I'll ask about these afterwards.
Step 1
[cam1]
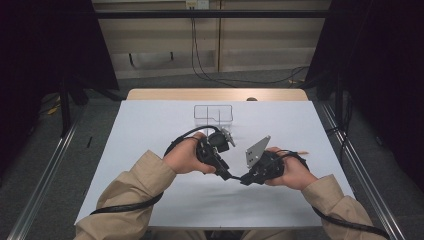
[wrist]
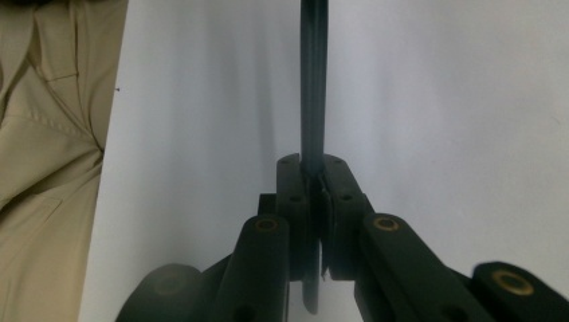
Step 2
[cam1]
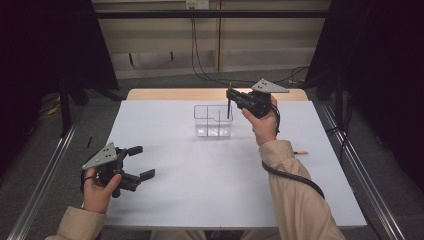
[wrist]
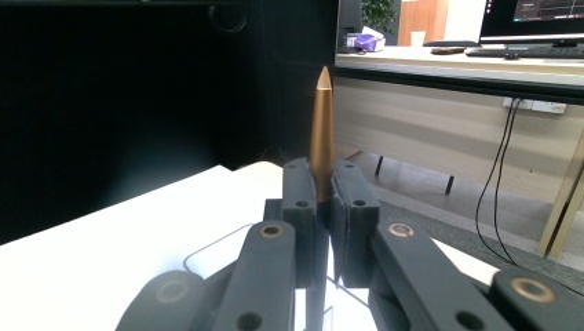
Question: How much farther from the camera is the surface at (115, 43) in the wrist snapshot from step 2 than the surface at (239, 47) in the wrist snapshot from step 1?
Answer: 35.6 in

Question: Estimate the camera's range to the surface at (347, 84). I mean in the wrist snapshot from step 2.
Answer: approx. 61.9 in

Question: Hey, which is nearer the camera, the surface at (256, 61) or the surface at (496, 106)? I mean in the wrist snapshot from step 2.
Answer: the surface at (496, 106)

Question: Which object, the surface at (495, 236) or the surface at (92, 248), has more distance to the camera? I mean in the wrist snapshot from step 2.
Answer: the surface at (495, 236)

